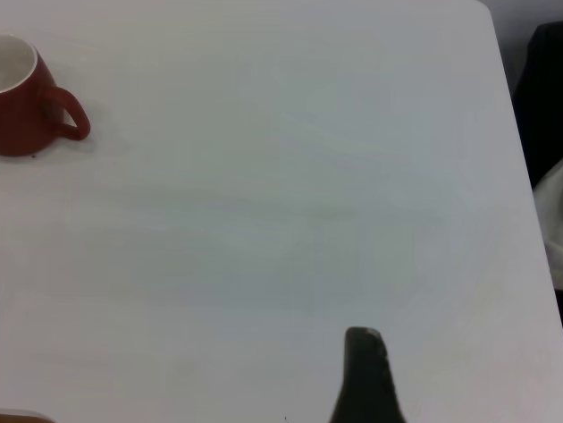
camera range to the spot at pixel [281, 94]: 608 mm
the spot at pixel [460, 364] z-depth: 470 mm
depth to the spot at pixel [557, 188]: 698 mm
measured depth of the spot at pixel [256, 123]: 584 mm
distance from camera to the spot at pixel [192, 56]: 626 mm
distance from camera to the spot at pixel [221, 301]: 482 mm
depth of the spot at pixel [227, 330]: 470 mm
